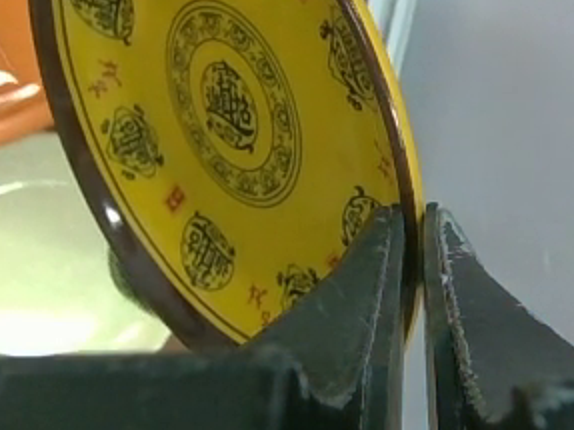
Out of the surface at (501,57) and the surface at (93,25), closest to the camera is the surface at (93,25).
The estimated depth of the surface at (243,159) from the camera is 8.3 inches.
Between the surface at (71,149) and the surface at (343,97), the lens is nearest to the surface at (343,97).
